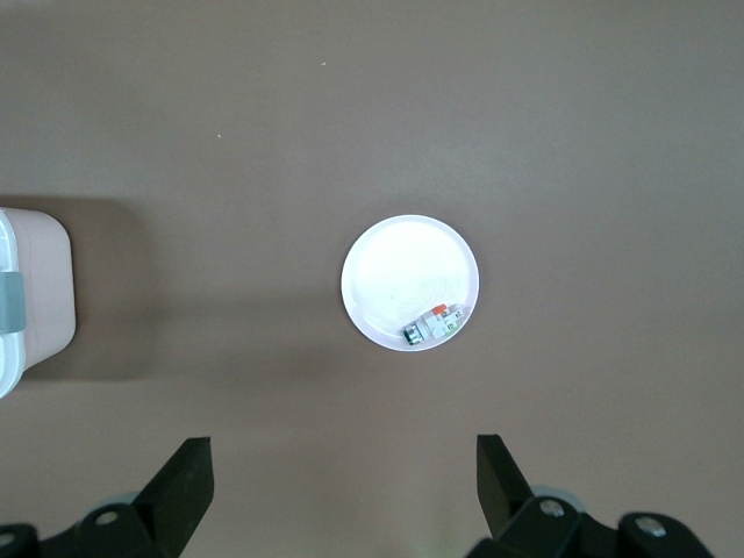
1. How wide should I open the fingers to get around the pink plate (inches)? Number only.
7.4
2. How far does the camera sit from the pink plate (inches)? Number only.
24.3
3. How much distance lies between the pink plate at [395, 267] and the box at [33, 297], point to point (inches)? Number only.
17.2
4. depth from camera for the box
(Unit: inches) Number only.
20.3
